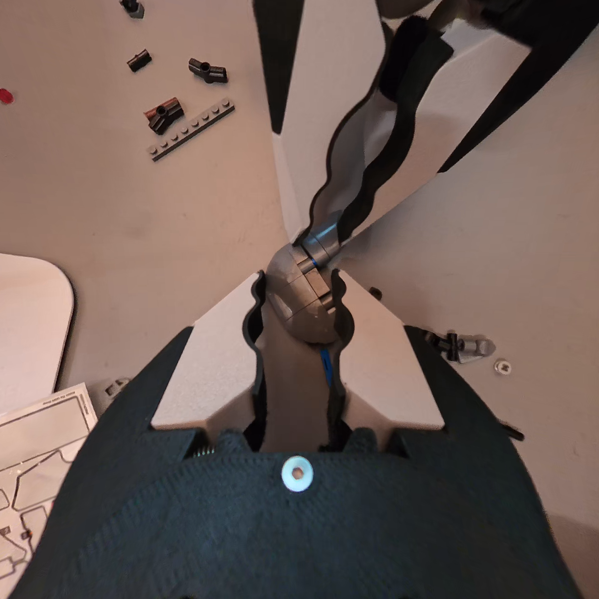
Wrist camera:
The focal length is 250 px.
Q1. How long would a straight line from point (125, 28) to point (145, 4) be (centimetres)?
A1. About 2.3 centimetres

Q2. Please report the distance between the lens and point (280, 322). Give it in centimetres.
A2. About 15.4 centimetres

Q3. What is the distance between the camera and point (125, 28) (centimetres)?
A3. About 17.5 centimetres

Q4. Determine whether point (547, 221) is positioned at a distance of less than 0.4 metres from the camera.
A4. Yes

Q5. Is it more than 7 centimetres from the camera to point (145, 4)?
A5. Yes

